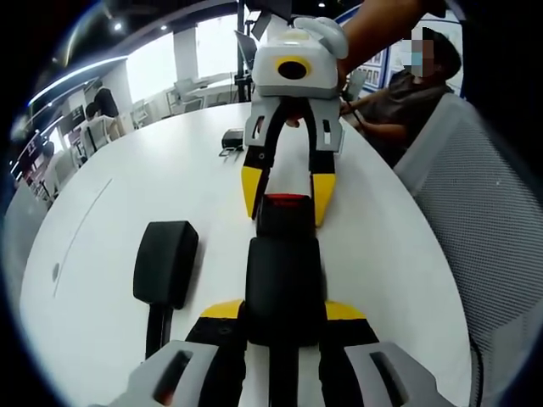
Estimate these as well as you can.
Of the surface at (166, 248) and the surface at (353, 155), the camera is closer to the surface at (166, 248).
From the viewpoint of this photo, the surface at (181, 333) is 10.1 centimeters away.
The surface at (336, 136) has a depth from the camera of 15.5 centimeters.
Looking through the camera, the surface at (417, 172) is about 22.4 centimeters away.
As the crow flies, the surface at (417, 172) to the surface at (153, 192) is 40.8 centimeters.
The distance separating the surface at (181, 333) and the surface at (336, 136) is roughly 21.7 centimeters.
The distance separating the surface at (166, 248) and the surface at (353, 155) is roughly 28.3 centimeters.
